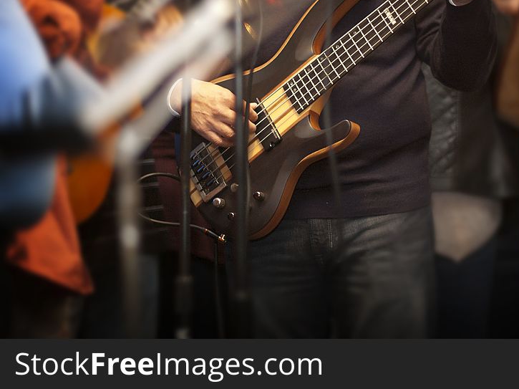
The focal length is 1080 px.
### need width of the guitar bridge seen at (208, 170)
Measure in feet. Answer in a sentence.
The span of the guitar bridge seen at (208, 170) from edge to edge is 0.3 ft.

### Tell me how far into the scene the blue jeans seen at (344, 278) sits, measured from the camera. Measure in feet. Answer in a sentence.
The blue jeans seen at (344, 278) appear at a camera distance of 7.6 ft.

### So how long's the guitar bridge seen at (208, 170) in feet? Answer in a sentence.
The maximum extent of the guitar bridge seen at (208, 170) is roughly 0.4 ft.

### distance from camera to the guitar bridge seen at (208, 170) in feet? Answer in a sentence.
The estimated depth of the guitar bridge seen at (208, 170) from the camera is 7.5 ft.

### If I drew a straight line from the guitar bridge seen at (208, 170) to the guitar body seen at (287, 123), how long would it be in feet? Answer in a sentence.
From the guitar bridge seen at (208, 170) to the guitar body seen at (287, 123) it is 0.6 ft.

